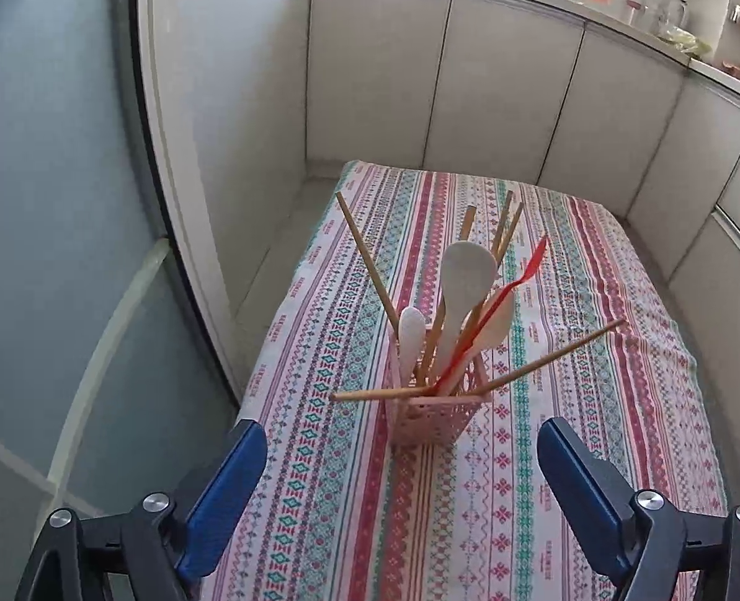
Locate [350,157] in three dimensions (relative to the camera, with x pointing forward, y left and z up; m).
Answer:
(1.240, 0.071, 0.489)

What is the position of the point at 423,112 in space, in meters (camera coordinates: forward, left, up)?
(1.088, -0.156, 0.592)

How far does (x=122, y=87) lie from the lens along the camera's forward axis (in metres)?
0.229

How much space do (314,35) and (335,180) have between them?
1.745ft

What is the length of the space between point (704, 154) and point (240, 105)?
1240 mm

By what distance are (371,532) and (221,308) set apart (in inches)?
13.66

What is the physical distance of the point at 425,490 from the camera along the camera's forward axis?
1.055ft

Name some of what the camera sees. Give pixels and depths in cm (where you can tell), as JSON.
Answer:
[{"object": "red spatula", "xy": [507, 290]}, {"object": "striped tablecloth", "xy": [525, 533], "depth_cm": 28.9}, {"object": "pink perforated holder", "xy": [431, 414], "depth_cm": 29.9}]

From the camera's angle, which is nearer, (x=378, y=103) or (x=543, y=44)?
(x=543, y=44)

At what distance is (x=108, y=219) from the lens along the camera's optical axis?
258 mm

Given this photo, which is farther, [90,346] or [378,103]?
[378,103]

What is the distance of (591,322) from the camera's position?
489 millimetres

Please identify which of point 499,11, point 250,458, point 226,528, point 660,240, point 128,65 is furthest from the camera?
point 660,240

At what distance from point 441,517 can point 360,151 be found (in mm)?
1157

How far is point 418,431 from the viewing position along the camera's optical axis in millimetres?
326

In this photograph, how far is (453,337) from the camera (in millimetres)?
316

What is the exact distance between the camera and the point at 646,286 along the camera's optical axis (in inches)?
21.90

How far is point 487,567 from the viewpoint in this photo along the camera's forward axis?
0.880 feet
